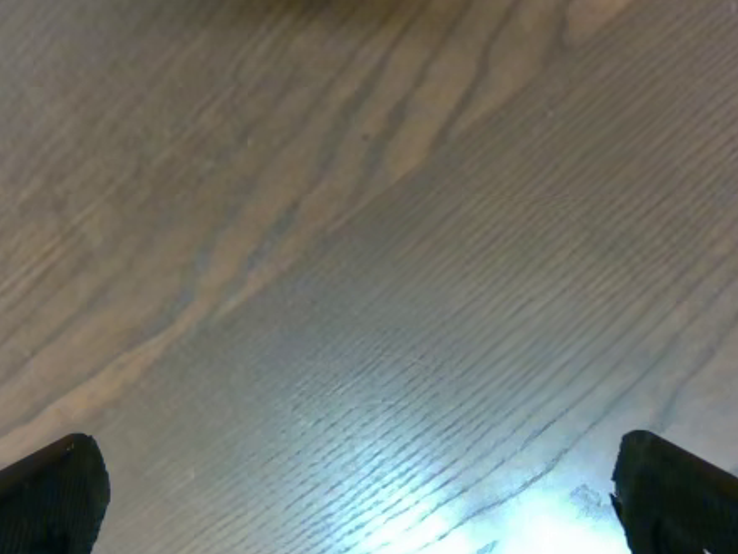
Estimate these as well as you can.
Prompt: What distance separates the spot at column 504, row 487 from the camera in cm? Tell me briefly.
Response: About 28.4 cm.

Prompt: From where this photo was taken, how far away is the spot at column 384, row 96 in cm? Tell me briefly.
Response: Roughly 26.4 cm from the viewpoint.

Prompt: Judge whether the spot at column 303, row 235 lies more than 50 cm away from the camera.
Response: nope

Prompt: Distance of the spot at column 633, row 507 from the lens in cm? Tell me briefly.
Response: Roughly 9.7 cm from the viewpoint.

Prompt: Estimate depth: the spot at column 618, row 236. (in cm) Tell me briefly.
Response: Approximately 26.6 cm.

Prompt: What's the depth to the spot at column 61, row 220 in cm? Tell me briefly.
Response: Approximately 28.1 cm.

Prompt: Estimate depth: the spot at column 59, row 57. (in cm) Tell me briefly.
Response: The spot at column 59, row 57 sits about 27.1 cm away.

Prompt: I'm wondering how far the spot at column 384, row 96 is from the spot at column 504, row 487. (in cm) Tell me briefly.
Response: 20.8 cm or so.

